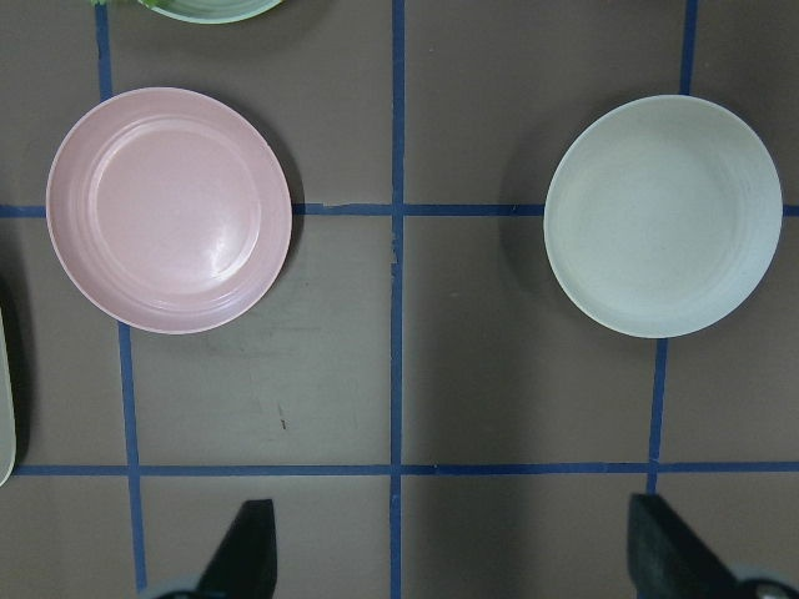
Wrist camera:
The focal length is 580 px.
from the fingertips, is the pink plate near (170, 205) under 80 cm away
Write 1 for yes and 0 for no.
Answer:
1
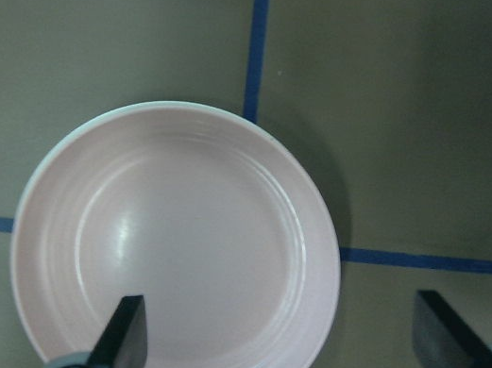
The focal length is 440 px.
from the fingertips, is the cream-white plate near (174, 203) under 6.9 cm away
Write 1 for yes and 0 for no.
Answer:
0
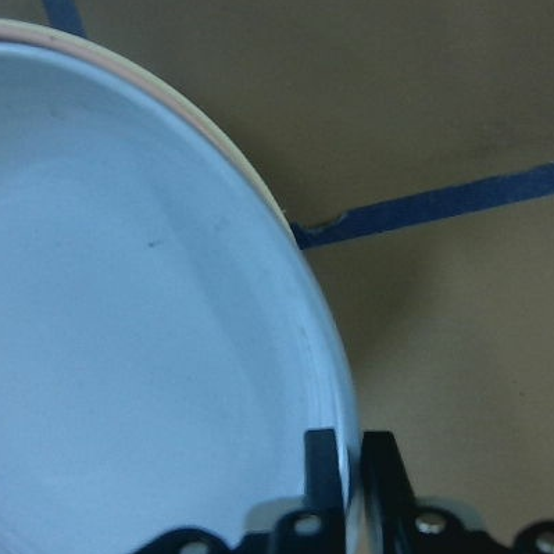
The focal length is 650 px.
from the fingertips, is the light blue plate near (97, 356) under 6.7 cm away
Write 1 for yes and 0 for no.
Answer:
0
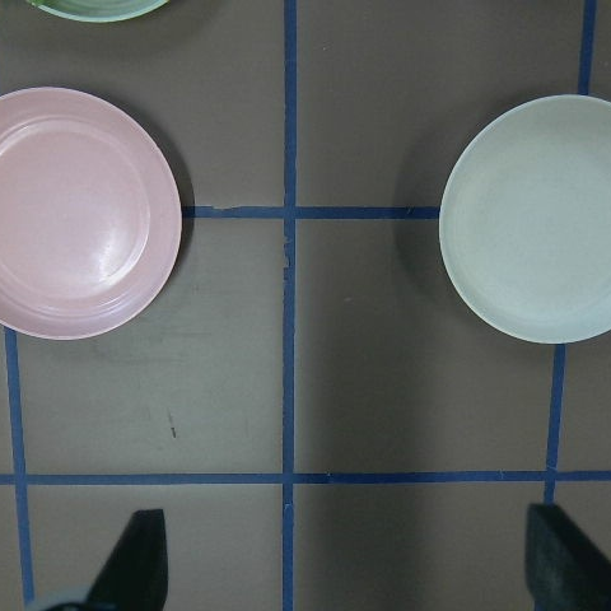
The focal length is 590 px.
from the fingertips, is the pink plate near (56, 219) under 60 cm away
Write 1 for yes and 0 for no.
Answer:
1
